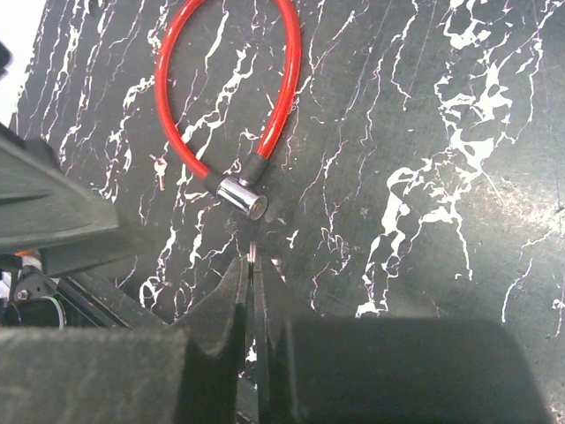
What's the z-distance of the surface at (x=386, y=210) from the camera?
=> Depth: 0.294 m.
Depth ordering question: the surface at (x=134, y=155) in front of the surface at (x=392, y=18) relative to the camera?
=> No.
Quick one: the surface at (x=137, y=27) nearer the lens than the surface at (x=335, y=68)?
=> No.
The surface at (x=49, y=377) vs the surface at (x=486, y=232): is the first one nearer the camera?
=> Yes.
